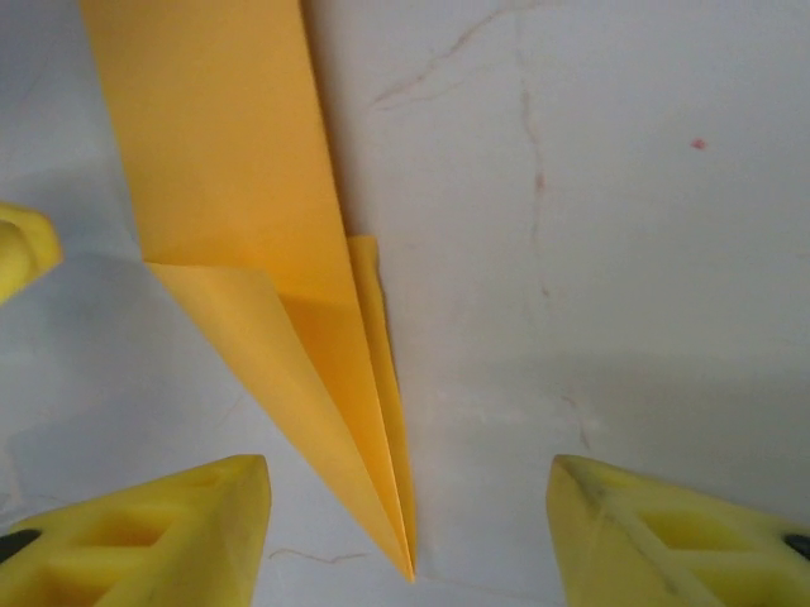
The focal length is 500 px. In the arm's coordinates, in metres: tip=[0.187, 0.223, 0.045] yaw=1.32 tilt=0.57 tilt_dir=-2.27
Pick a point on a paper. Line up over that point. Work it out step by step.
Paper: pixel (209, 82)
Going straight down, the gripper lands at: (478, 413)
Error right in the picture ≈ -0.084 m
Error up in the picture ≈ 0.084 m
Picture right, in the arm's axes = (cos(yaw), sin(yaw)) = (cos(1.32), sin(1.32)) = (0.248, 0.969)
Picture up, in the arm's axes = (-sin(yaw), cos(yaw)) = (-0.969, 0.248)
Move = error right × picture right + error up × picture up = -0.084 × (0.248, 0.969) + 0.084 × (-0.969, 0.248) = (-0.102, -0.061) m
Goal = tip + move = (0.187, 0.223) + (-0.102, -0.061) = (0.085, 0.162) m
Distance to move = √((-0.102)² + (-0.061)²) = 0.119 m
Lined up before the move (within 0.02 m)? 0.119 ≥ 0.02, so no
